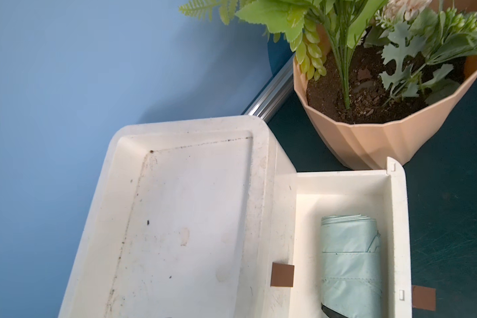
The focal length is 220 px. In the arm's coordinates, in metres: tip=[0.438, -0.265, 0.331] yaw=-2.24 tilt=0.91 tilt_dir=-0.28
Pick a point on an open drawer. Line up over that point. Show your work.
Open drawer: at (398, 235)
Spot straight below the gripper: (329, 289)
Error right in the image ≈ 0.078 m
Error up in the image ≈ 0.050 m
Image right, in the arm's axes = (cos(yaw), sin(yaw)) = (cos(-2.24), sin(-2.24)) = (-0.620, -0.784)
Image up, in the arm's axes = (-sin(yaw), cos(yaw)) = (0.784, -0.620)
Move = error right × image right + error up × image up = 0.078 × (-0.620, -0.784) + 0.050 × (0.784, -0.620) = (-0.009, -0.092) m
New position = tip + move = (0.438, -0.265) + (-0.009, -0.092) = (0.429, -0.357) m
Distance to move = √((-0.009)² + (-0.092)²) = 0.092 m
Lined up before the move (within 0.02 m)? 0.092 ≥ 0.02, so no
